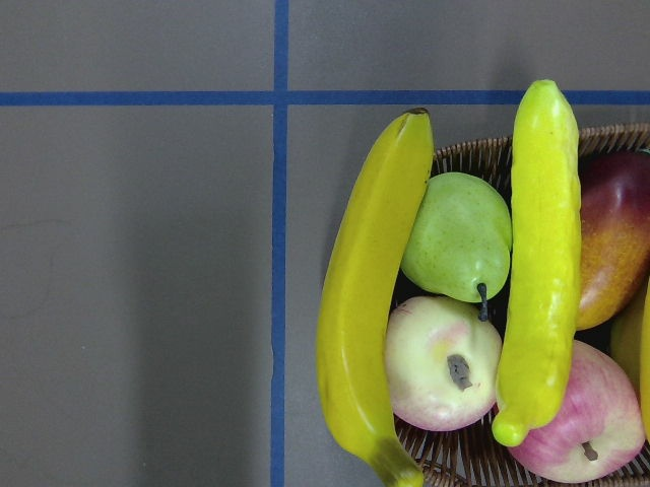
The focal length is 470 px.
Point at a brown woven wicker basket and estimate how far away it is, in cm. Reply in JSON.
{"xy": [463, 457], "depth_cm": 31.5}
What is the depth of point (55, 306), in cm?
35.0
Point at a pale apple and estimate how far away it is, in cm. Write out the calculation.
Position in the image: (443, 352)
Edges: (443, 296), (443, 430)
Size in the image = 430 - 296 = 134 px
Actual size: about 7.7 cm
Distance = focal length * actual size / size in the image = 470 * 7.7 / 134 = 27.0 cm
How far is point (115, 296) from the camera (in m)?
0.35
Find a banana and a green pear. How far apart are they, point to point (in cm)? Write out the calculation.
Banana: at (387, 195), depth: about 26.0 cm
Green pear: at (457, 254), depth: about 25.8 cm
Gap in the image plane: about 5.0 cm
Depth gap = 26.0 - 25.8 = 0.2 cm
Distance = sqrt(gap in the image plane^2 + depth gap^2) = sqrt(5.0^2 + 0.2^2) = 5.0 cm
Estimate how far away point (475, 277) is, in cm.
25.1
